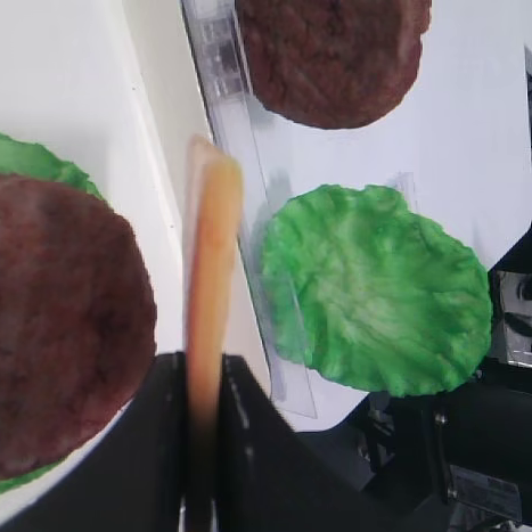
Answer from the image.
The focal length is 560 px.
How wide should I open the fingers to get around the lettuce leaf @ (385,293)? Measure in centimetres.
About 10.0 centimetres.

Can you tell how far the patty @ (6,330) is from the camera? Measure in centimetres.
About 16.2 centimetres.

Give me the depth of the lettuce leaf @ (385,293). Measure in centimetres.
About 27.4 centimetres.

